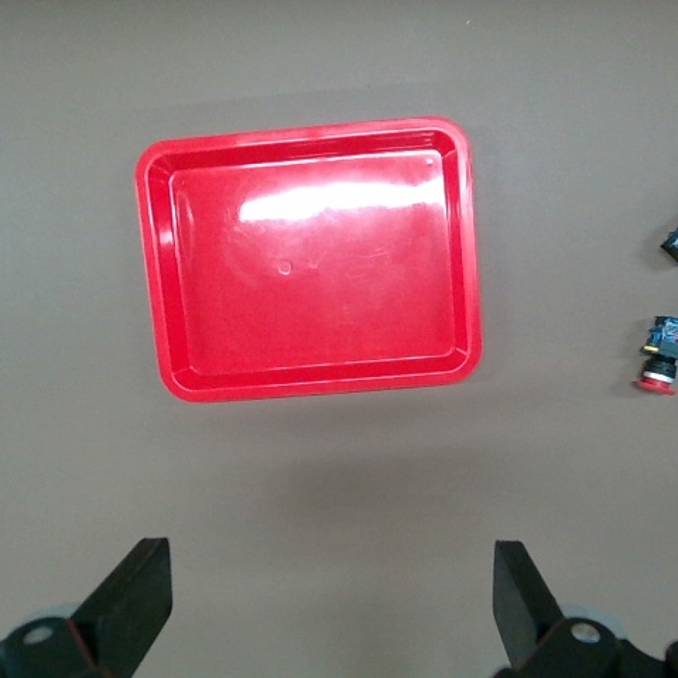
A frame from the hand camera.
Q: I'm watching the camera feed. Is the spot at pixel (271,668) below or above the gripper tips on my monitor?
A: In the photo, the spot at pixel (271,668) is below the gripper tips.
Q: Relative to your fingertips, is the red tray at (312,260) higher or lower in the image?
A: The red tray at (312,260) is higher in the image.
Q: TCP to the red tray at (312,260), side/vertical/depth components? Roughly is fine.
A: 5 cm left, 11 cm up and 42 cm forward, relative to the hand.
